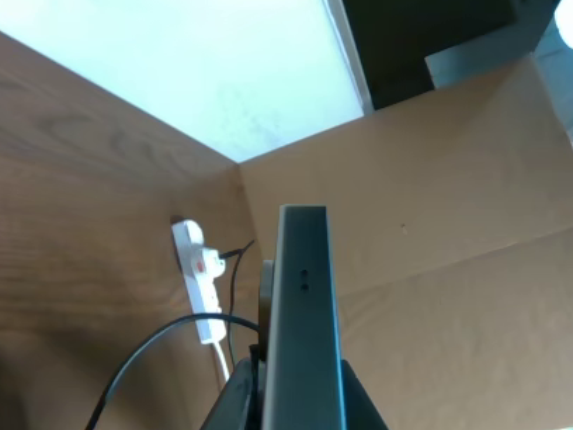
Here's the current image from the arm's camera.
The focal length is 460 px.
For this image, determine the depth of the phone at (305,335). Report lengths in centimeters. Roughly 8.1 centimeters
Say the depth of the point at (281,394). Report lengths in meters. Roughly 0.070 meters
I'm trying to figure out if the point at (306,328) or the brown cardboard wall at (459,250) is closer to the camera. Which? The point at (306,328)
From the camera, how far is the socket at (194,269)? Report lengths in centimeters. Roughly 75.4 centimeters
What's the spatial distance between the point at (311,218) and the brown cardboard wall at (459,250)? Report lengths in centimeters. Roughly 98.9 centimeters
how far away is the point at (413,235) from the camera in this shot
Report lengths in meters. Roughly 1.049 meters
